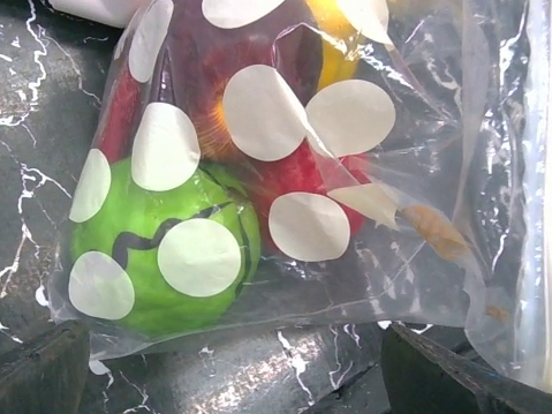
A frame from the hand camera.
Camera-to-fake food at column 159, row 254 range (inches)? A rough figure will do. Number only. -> 7
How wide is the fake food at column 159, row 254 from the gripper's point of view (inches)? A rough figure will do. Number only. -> 3
